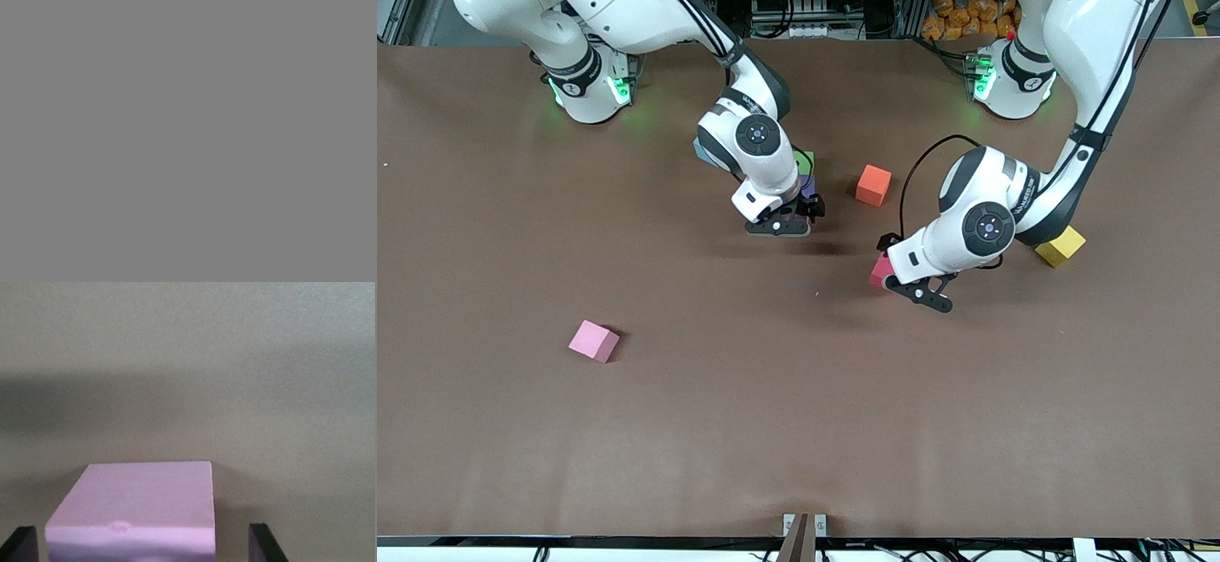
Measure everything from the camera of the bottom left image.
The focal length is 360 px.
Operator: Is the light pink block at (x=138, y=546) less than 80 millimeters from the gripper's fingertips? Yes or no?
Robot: Yes.
